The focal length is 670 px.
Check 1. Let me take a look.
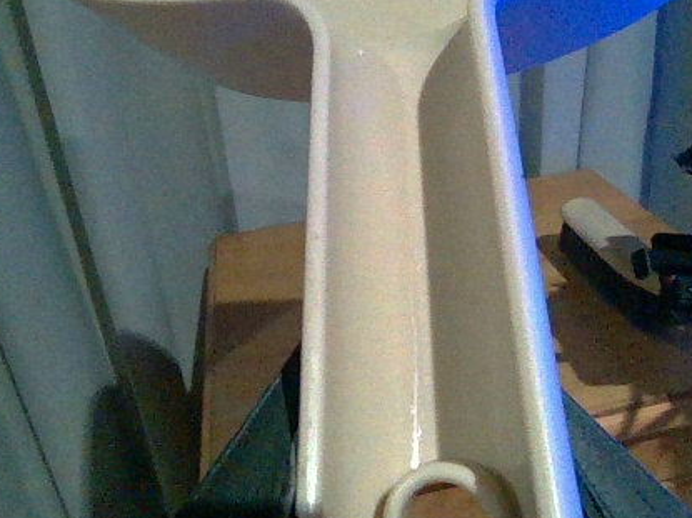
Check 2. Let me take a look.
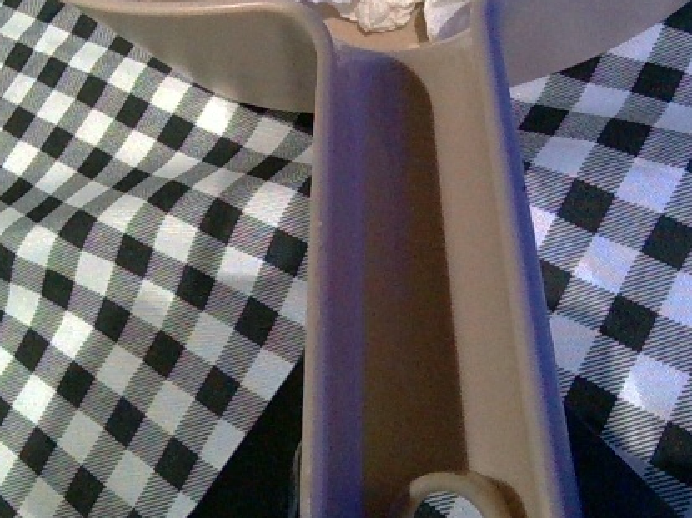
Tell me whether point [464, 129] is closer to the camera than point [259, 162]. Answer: yep
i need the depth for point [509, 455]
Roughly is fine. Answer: 0.08 m
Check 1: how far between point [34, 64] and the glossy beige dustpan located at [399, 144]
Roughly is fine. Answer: 0.67 m
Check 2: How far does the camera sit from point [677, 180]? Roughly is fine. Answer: 0.15 m
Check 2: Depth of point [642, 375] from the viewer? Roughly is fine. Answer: 0.14 m
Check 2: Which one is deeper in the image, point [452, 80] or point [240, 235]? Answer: point [240, 235]
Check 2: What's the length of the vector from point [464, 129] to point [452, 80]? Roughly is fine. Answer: 0.01 m
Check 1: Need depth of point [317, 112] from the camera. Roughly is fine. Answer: 0.10 m
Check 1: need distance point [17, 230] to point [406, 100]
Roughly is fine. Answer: 0.69 m
